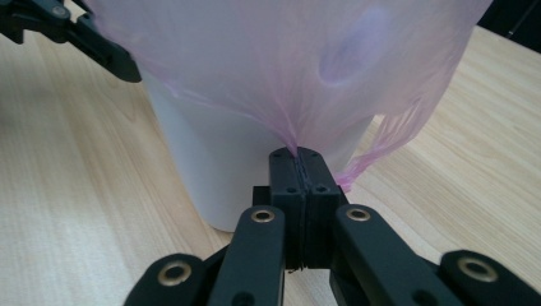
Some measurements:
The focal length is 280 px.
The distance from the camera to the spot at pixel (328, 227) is 7.9 cm.
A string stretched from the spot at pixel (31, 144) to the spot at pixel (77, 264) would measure 10.6 cm.
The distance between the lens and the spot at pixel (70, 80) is 24.7 cm.
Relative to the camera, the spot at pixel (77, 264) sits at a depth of 15.1 cm.
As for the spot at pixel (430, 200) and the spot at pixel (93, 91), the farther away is the spot at pixel (93, 91).
